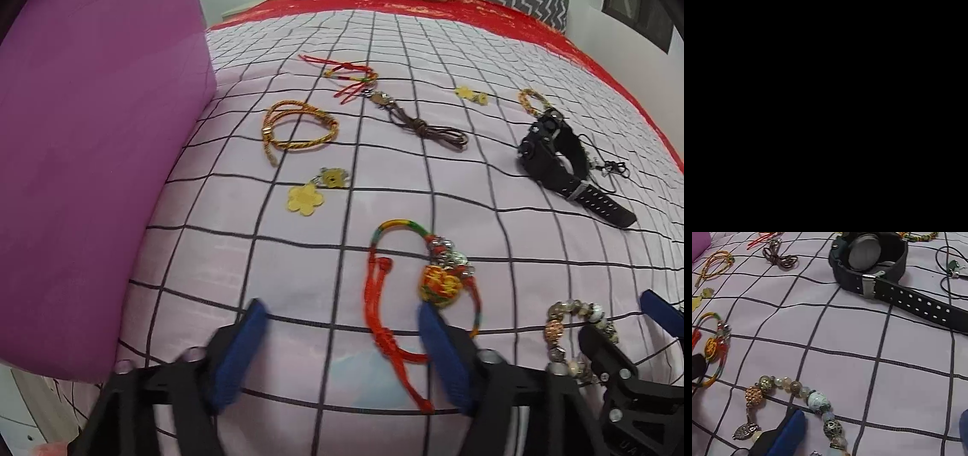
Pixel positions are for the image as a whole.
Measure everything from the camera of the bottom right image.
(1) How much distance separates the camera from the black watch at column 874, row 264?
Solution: 7.3in.
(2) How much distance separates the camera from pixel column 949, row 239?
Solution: 8.2in.
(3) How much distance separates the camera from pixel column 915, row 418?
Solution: 3.9in.
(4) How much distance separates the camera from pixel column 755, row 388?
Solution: 4.9in.
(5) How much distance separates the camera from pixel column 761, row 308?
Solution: 6.8in.
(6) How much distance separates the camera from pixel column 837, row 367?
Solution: 4.9in.
